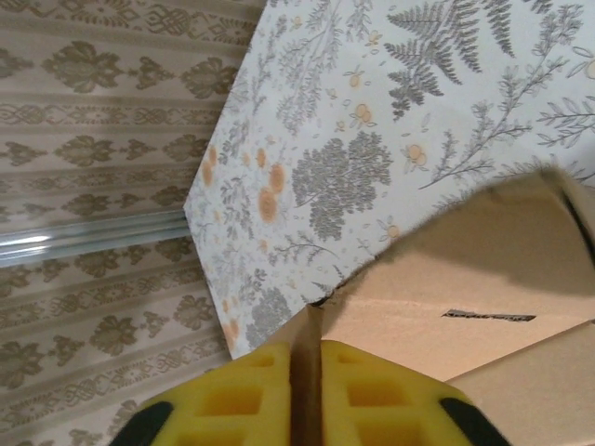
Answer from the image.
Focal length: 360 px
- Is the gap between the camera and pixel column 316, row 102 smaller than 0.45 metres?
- Yes
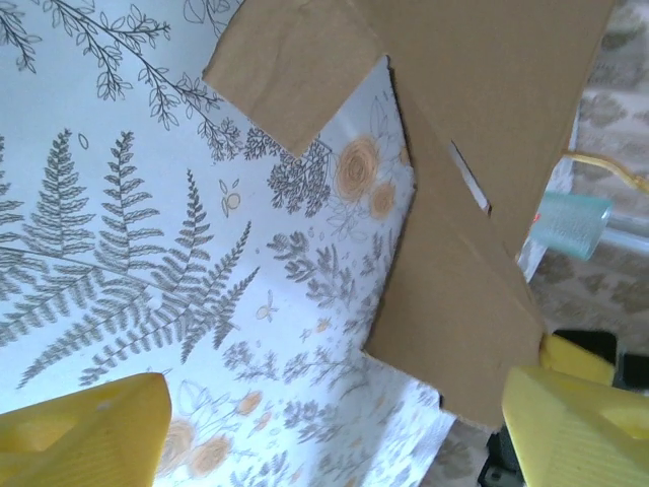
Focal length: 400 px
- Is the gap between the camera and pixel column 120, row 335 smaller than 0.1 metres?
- No
